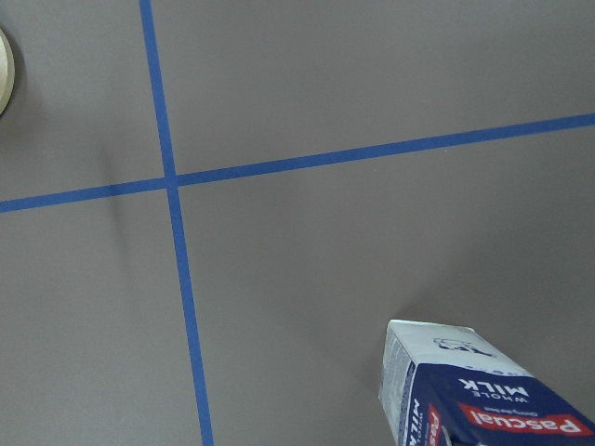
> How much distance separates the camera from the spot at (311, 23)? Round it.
Around 38 centimetres.
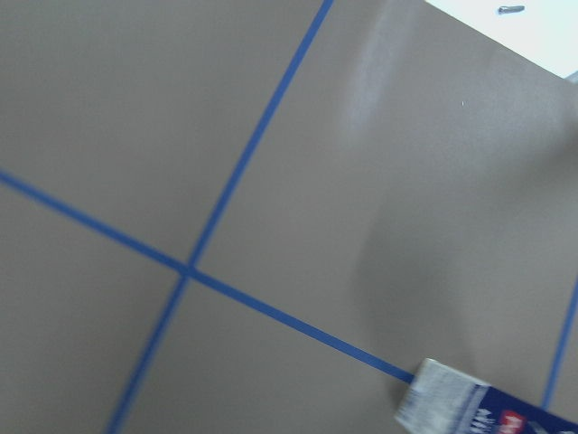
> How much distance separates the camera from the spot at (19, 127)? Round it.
Around 40 centimetres.
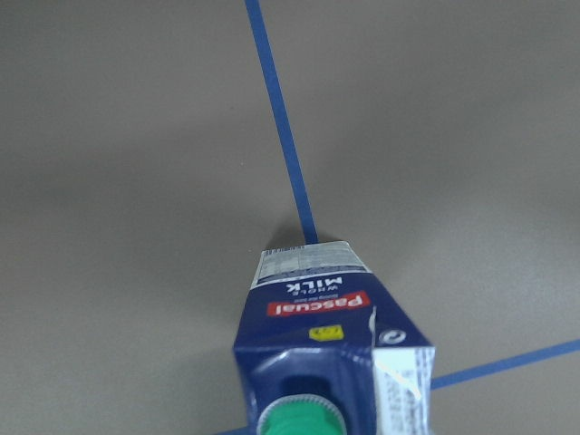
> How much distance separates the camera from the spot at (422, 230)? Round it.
Around 33 centimetres.
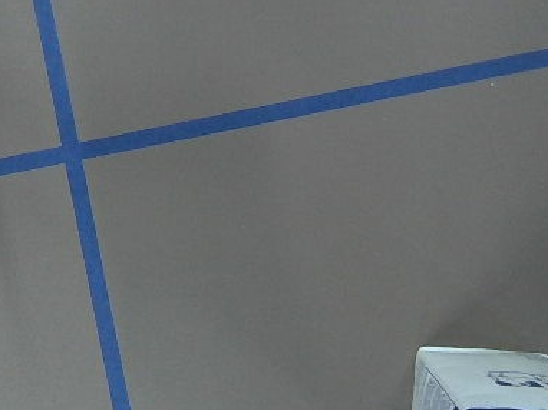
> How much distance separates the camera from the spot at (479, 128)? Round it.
Around 38 centimetres.
